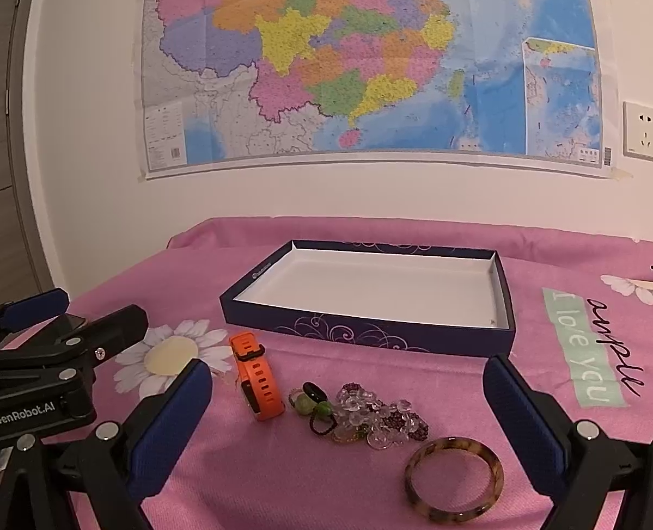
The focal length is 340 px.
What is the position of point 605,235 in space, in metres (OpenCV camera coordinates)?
(0.453, -0.050, 0.404)

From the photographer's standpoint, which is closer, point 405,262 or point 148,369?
point 148,369

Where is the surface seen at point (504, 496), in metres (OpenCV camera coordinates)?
(0.103, 0.138, 0.142)

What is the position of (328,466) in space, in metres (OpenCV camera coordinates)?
(-0.001, 0.129, 0.186)

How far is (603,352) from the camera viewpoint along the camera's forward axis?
9.00 inches

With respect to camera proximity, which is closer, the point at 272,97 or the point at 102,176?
the point at 272,97

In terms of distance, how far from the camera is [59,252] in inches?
40.91

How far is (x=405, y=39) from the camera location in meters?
0.41

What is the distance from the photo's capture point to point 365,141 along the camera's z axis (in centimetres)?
50.2

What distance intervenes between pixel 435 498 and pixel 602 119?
1.778ft

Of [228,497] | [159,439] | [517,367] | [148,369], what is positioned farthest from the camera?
[148,369]

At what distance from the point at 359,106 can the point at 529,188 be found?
0.962 ft

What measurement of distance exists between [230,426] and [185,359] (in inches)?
4.16

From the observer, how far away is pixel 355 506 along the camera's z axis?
157mm

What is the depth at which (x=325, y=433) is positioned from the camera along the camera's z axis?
0.21 metres

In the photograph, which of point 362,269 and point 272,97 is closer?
point 362,269

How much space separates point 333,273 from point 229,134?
35.0cm

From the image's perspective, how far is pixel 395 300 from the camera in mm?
374

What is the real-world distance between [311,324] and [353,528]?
0.642ft

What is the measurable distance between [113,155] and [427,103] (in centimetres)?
77.0

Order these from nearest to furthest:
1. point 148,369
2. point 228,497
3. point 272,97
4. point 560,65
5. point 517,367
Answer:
point 228,497, point 517,367, point 148,369, point 560,65, point 272,97

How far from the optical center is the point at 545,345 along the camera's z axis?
0.26 metres

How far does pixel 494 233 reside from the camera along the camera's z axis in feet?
1.52
